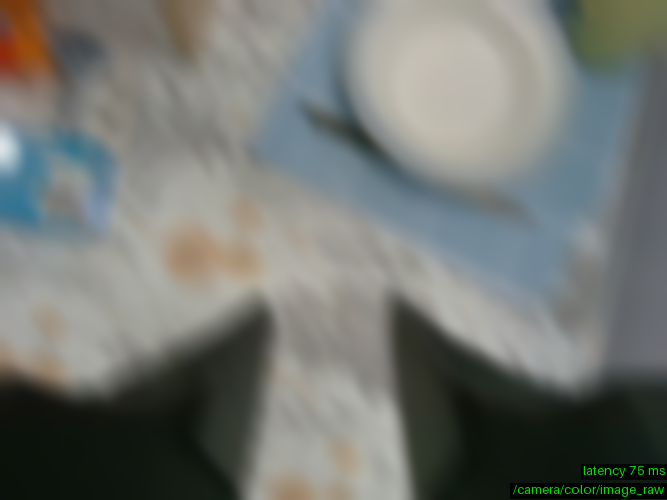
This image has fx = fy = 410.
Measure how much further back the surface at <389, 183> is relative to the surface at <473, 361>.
28cm.
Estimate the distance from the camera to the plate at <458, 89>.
37cm.
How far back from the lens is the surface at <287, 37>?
37cm.
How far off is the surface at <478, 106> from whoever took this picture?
37cm.
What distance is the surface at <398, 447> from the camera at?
35cm.
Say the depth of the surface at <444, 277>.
37cm.
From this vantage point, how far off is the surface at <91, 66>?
34cm.
